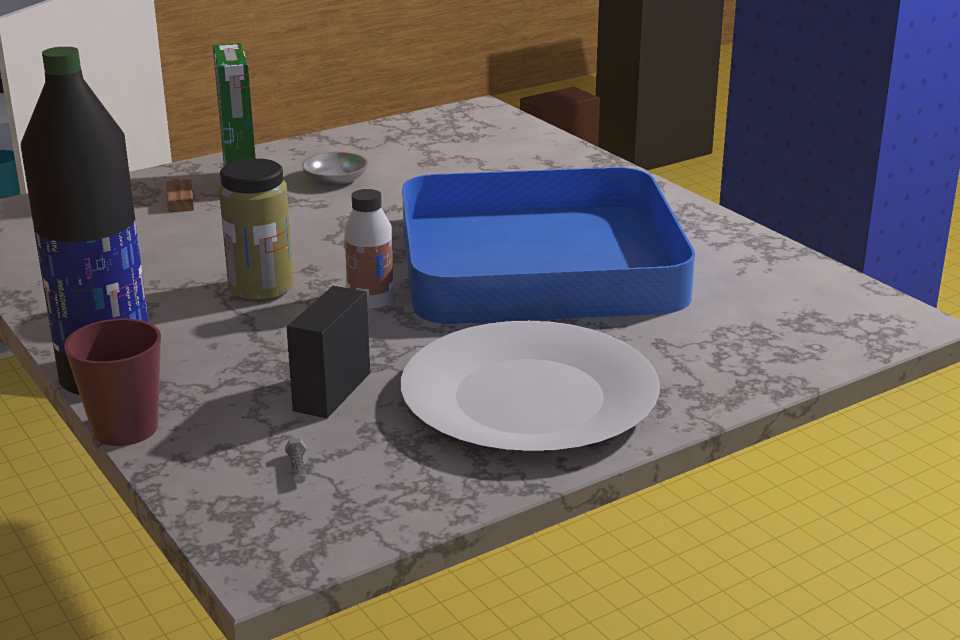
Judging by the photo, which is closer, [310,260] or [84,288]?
[84,288]

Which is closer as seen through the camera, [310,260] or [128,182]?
[128,182]

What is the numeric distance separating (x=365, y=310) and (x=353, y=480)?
0.615 feet

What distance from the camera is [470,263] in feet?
5.002

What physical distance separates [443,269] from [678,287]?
260mm

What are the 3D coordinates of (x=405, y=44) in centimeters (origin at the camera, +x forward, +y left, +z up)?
(418.4, 22.3, 82.6)

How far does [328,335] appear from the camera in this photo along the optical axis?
1.215 m

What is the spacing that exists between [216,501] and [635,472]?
0.349 metres

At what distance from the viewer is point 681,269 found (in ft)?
4.616

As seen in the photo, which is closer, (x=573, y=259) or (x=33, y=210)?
(x=33, y=210)

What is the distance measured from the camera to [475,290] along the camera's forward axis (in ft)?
4.560

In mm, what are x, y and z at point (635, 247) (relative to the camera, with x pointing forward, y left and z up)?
(1561, -174, 81)

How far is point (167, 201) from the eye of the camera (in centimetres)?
165.3

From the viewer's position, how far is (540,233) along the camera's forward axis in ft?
5.235

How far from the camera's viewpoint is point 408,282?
1.490 meters

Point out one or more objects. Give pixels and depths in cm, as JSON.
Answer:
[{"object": "bottle", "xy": [369, 249], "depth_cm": 140.5}, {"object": "box", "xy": [234, 102], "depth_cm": 164.3}]

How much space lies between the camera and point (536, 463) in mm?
1179

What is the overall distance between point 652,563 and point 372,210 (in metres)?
1.104
